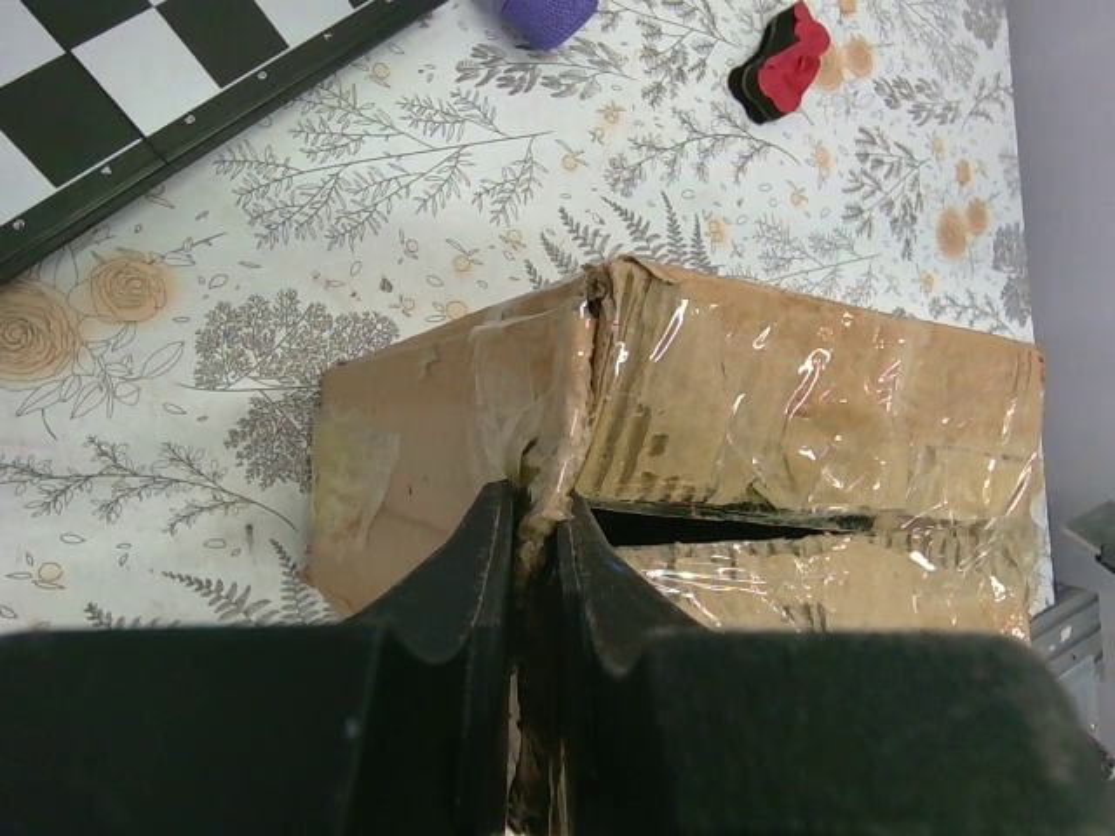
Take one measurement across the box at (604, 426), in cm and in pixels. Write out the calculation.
Physical size ~ 26.1 cm
Endpoints: (314, 446), (1041, 398)
Apparent size = sqrt((1041 - 314)**2 + (446 - 398)**2) = 729 px
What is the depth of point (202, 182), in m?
0.286
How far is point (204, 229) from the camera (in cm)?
28.6
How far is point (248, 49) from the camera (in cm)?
27.4
